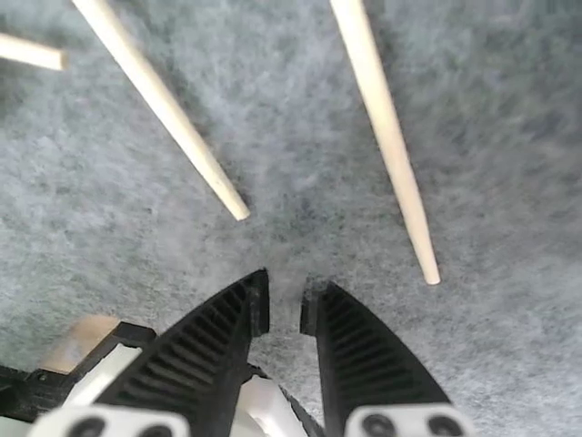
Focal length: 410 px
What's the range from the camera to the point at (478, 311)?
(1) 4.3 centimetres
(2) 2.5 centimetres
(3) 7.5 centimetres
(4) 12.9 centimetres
4
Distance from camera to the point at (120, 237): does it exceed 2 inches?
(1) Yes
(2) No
1
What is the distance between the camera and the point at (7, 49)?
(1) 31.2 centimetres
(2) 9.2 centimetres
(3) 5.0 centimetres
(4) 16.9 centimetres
2
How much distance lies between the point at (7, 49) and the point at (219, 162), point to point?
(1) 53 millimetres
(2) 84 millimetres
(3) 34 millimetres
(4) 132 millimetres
1
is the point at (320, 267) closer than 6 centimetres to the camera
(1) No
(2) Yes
1
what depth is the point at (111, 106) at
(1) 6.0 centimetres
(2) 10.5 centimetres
2
